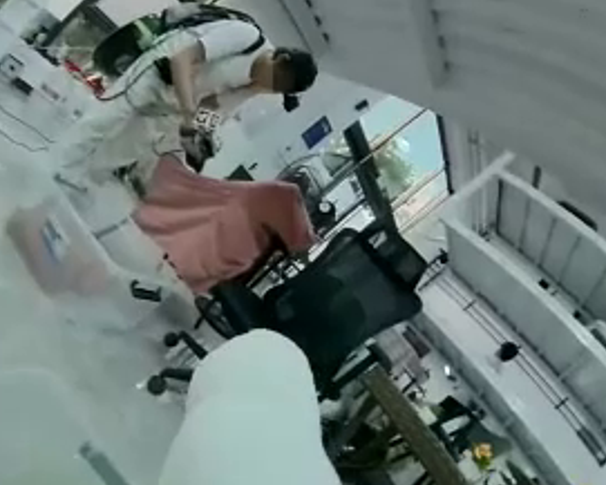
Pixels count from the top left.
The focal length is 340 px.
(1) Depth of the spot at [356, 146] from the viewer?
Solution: 5.89 metres
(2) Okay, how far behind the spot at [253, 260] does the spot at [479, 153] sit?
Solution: 5.13 metres
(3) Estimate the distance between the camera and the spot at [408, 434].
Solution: 0.72 metres
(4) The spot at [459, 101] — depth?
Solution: 3.04 metres
